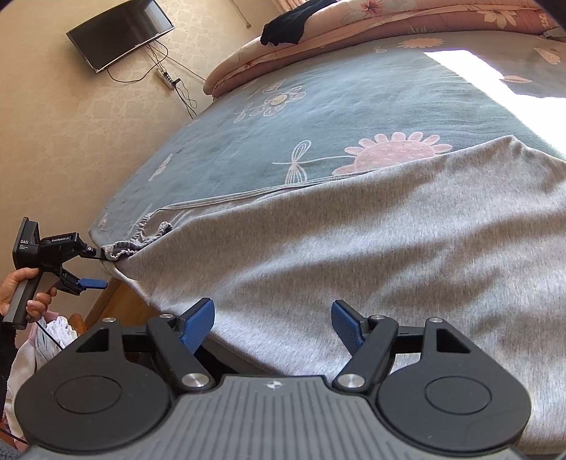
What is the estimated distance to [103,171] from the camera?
1.389m

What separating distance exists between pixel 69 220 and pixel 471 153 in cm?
181.2

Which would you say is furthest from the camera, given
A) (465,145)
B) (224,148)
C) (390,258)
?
(224,148)

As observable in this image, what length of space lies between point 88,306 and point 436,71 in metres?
2.016

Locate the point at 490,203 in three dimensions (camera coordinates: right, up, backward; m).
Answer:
(0.183, 0.033, -0.165)

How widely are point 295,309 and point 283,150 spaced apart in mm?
291

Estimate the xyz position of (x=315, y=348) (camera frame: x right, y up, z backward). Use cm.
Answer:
(3.1, -7.9, -18.6)

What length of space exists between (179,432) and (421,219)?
0.225m

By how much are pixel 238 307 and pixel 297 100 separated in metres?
0.533

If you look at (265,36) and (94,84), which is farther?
(94,84)

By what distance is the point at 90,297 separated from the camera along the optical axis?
1414mm

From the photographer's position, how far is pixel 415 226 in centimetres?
19.9

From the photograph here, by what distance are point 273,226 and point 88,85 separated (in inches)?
70.67

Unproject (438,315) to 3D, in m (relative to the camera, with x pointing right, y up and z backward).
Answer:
(0.113, -0.049, -0.151)

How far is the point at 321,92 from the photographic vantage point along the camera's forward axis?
21.17 inches

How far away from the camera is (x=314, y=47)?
848 millimetres

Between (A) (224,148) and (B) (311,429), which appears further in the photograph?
(A) (224,148)

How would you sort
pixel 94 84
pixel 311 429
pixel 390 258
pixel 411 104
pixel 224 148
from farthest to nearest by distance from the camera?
1. pixel 94 84
2. pixel 224 148
3. pixel 411 104
4. pixel 390 258
5. pixel 311 429

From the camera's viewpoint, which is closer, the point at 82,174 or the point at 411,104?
the point at 411,104

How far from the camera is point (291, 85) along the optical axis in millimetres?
692

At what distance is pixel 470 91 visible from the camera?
0.921ft

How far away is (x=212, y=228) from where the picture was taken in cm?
31.3

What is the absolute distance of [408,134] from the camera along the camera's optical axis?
0.294 metres
